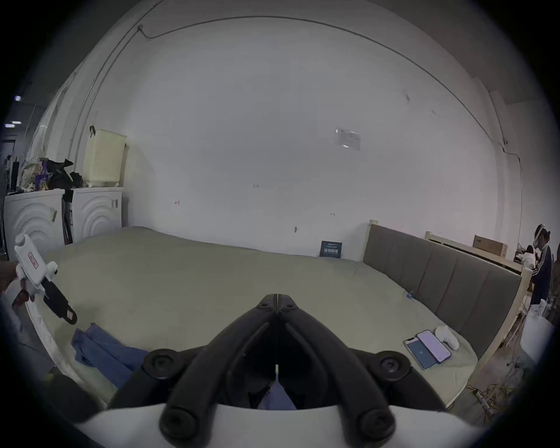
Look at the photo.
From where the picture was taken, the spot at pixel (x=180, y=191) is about 1170 millimetres away.
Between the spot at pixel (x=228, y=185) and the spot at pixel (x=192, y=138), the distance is 532 millimetres.
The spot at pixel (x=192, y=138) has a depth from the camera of 1112 millimetres.
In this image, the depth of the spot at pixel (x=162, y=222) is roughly 1193 millimetres.
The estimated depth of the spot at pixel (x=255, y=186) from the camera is 1192 millimetres.
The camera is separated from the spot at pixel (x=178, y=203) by 1181 millimetres.
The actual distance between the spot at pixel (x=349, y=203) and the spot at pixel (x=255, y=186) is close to 743 millimetres.
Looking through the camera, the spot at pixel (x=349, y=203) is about 1235 millimetres away.
